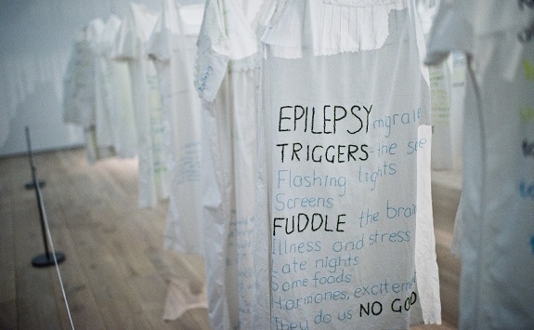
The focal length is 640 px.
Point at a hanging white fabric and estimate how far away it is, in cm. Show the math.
Location: (114, 95)
Edges: (107, 20), (122, 156)
Span in the image = sqrt((122 - 107)^2 + (156 - 20)^2) = 137 px
True span: about 96.6 cm
Depth = focal length * true span / span in the image = 640 * 96.6 / 137 = 451.3 cm
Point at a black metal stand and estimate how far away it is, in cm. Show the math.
Location: (36, 186)
Edges: (27, 126), (49, 264)
Span in the image = sqrt((49 - 27)^2 + (264 - 126)^2) = 140 px
True span: about 86.3 cm
Depth = focal length * true span / span in the image = 640 * 86.3 / 140 = 394.5 cm
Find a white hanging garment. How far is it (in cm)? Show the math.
Location: (144, 103)
Edges: (133, 3), (155, 204)
Span in the image = sqrt((155 - 133)^2 + (204 - 3)^2) = 202 px
True span: about 118.9 cm
Depth = focal length * true span / span in the image = 640 * 118.9 / 202 = 376.7 cm
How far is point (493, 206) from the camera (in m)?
2.130
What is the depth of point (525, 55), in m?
2.058
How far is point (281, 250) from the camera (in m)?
2.542
